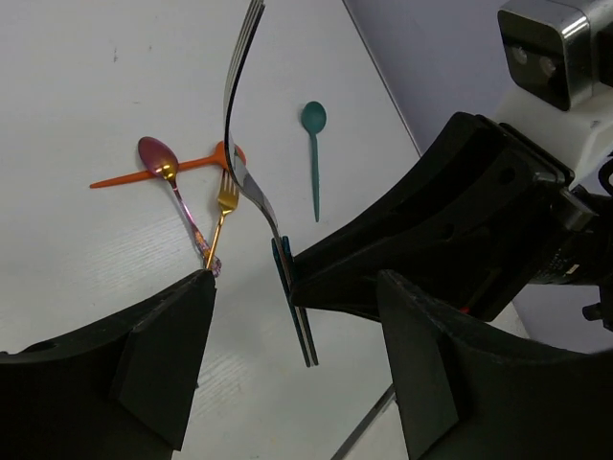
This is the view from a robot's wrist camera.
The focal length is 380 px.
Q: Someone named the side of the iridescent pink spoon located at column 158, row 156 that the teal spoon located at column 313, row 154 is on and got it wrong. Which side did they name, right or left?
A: left
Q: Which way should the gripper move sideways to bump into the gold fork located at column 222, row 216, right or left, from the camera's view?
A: left
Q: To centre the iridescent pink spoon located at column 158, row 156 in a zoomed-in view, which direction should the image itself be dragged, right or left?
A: right
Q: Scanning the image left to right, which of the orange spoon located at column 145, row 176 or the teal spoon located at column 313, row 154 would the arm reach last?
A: the teal spoon
